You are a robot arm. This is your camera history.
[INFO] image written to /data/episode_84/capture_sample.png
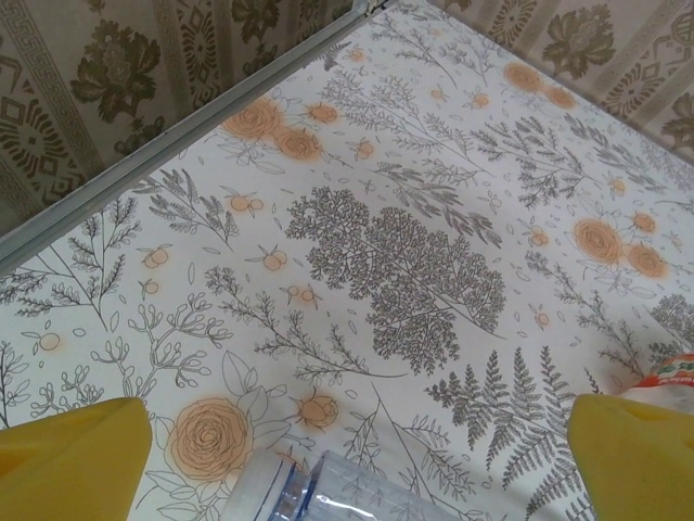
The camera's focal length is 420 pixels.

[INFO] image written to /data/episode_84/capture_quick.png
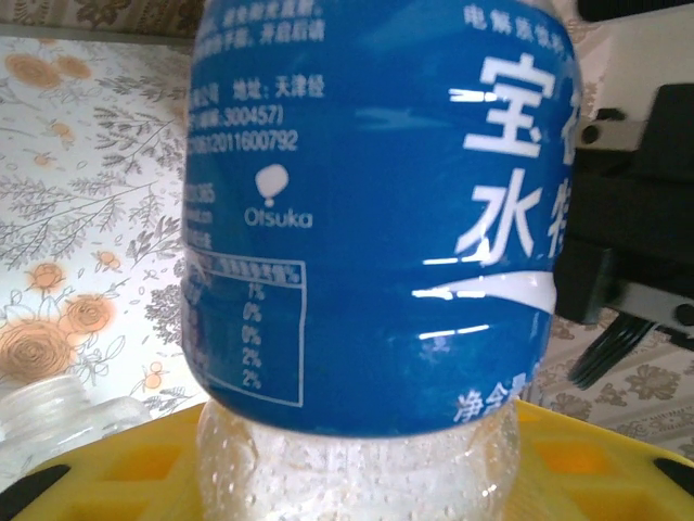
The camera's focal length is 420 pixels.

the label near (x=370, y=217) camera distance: 5.2 cm
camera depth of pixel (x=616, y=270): 12.3 cm
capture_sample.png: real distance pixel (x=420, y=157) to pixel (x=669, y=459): 28.5 cm
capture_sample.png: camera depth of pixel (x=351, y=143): 32.1 cm
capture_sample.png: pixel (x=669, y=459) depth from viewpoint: 6.6 cm
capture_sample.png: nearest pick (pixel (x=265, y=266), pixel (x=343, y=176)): pixel (x=265, y=266)
